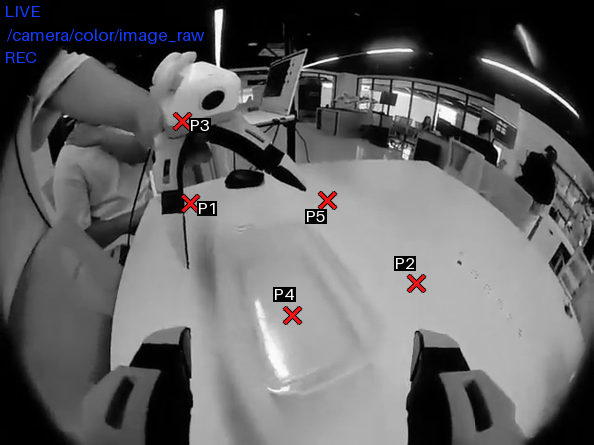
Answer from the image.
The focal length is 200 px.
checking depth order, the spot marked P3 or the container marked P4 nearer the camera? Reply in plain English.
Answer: That would be the spot marked P3.
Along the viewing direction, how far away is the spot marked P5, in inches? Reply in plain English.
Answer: Around 16.5 in.
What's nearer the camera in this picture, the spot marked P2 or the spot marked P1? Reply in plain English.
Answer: Going with the spot marked P2.
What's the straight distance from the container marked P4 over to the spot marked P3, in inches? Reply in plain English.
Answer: Close to 9.2 in.
